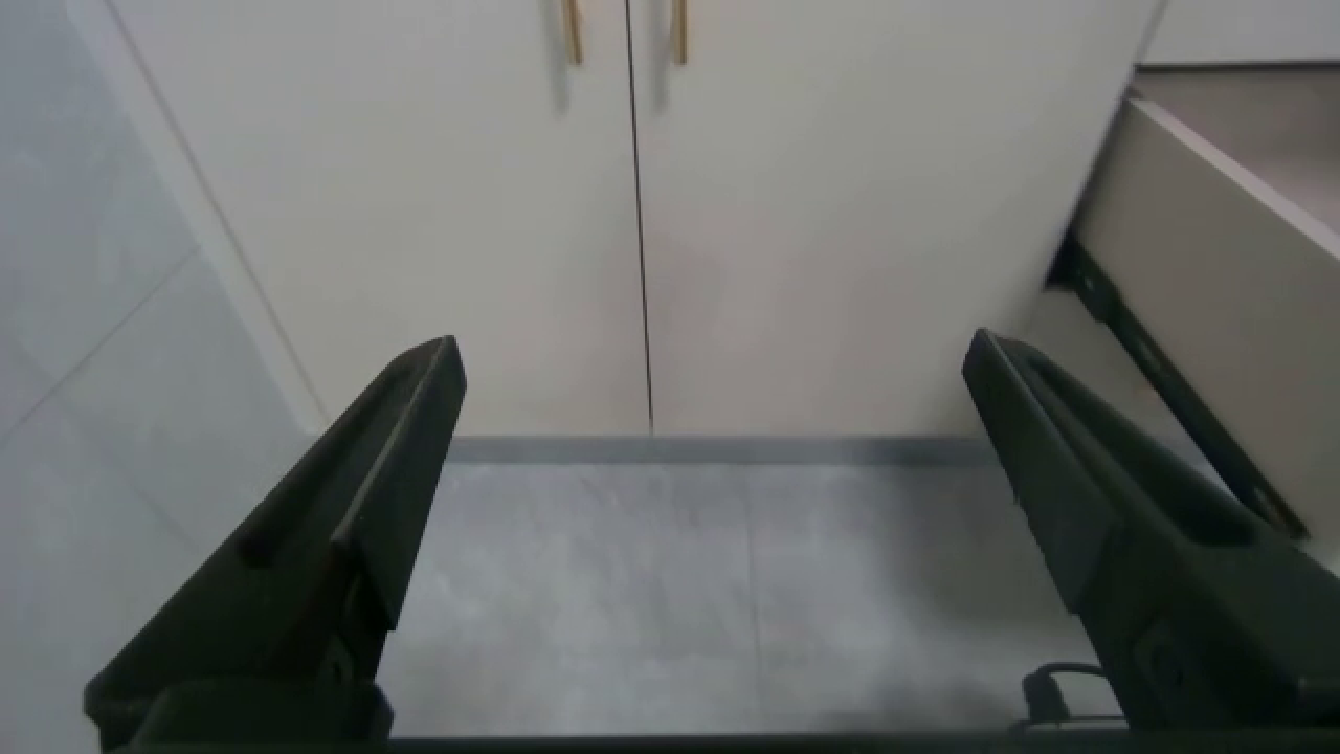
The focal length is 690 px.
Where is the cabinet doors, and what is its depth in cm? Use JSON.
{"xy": [838, 212], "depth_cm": 64.6}
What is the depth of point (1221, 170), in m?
0.481
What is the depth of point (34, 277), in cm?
52.1
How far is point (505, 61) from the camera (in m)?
0.557
